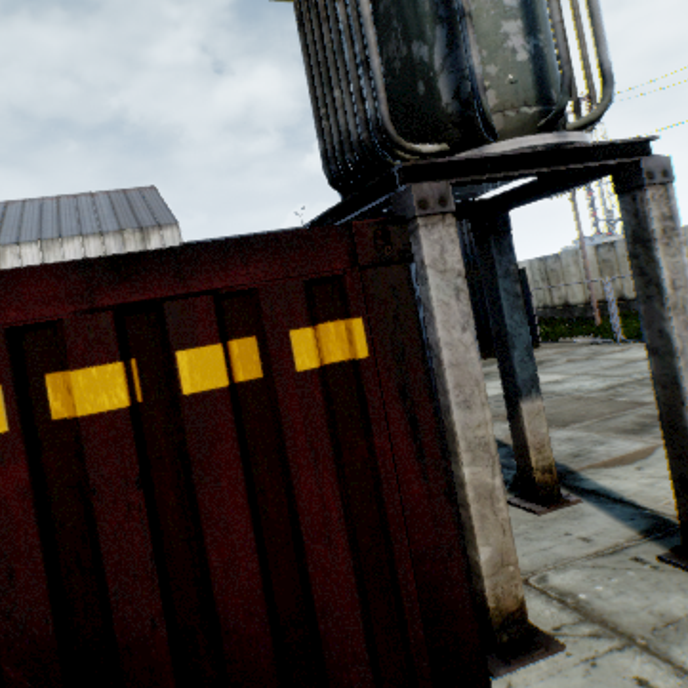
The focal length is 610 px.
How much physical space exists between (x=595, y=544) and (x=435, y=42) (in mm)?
4918

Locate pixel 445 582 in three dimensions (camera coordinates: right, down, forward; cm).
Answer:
(39, 95, 257)

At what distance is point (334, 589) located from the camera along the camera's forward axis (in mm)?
2411

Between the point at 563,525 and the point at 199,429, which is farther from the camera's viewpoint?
the point at 563,525

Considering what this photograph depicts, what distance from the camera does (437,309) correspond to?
177 inches

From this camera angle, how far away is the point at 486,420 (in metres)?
4.65

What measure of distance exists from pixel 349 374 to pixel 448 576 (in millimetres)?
910

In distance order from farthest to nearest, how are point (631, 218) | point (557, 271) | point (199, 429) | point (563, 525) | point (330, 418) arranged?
point (557, 271), point (563, 525), point (631, 218), point (330, 418), point (199, 429)

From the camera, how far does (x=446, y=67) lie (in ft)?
16.6

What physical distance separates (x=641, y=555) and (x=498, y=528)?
2097 mm

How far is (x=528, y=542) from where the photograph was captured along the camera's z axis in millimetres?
6574

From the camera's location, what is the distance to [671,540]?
243 inches

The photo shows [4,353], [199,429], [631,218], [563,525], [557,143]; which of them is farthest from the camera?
[563,525]

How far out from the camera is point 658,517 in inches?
265

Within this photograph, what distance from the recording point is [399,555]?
252 cm

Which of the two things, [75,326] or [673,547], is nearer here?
[75,326]

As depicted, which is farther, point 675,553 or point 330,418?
point 675,553

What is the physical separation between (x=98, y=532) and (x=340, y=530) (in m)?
0.90

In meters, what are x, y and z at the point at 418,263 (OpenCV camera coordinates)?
(0.54, -0.61, 4.57)

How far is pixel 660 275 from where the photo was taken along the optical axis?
531cm

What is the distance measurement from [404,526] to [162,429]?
1.04m

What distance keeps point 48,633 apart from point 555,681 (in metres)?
3.54

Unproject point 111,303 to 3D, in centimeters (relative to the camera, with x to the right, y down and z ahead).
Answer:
(-83, -15, 211)
